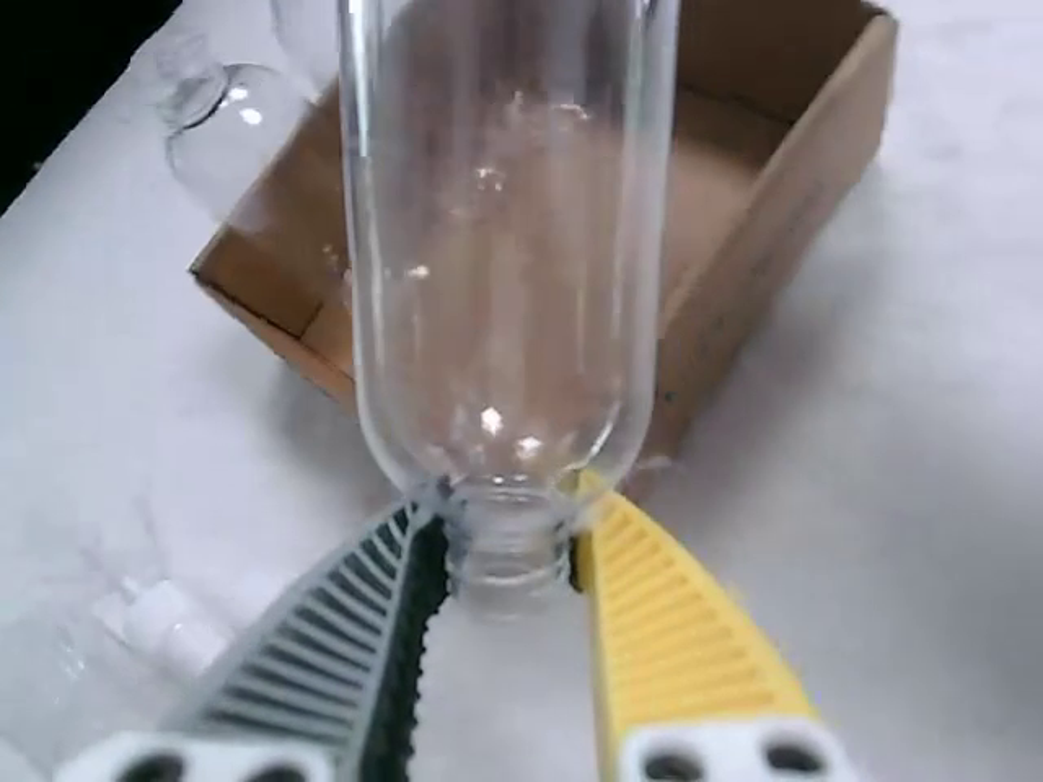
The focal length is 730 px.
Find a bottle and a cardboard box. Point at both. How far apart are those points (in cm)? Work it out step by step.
Bottle: at (233, 118), depth ≈ 20.3 cm
Cardboard box: at (784, 80), depth ≈ 21.7 cm
Difference across the image ≈ 15.7 cm
Depth difference = 21.7 - 20.3 = 1.4 cm
Total distance = √(difference across the image² + depth difference²) = √(15.7² + 1.4²) = 15.8 cm
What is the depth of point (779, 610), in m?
0.195
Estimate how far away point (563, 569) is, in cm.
12.0
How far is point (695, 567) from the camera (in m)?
0.108
